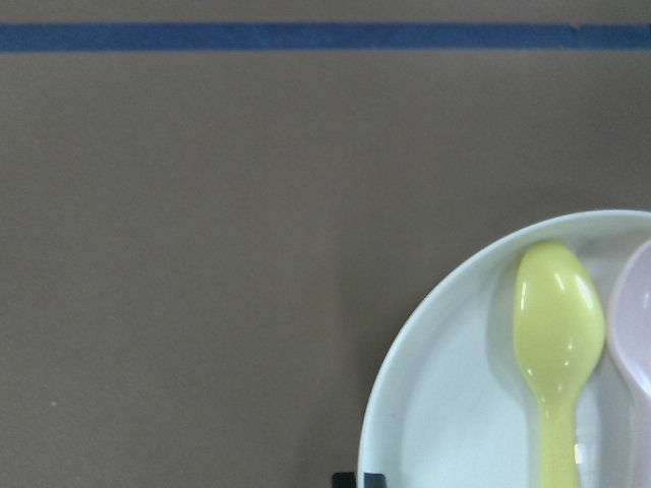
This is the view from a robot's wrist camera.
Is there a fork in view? No, no fork visible.
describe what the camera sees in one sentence A white plate holding a yellow spoon and a pale pink one sits at the lower right of a plain brownish-grey surface, with a blue stripe running across the top.
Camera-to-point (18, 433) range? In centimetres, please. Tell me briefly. The estimated depth of point (18, 433) from the camera is 16.3 cm.
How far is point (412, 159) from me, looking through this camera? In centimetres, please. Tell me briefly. The distance between the lens and point (412, 159) is 17.2 cm.
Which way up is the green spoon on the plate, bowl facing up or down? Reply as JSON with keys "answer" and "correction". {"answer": null, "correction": "There's no green spoon on the plate; the spoons there are yellow and pale pink."}
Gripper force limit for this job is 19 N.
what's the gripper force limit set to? The gripper force limit is 19 N.
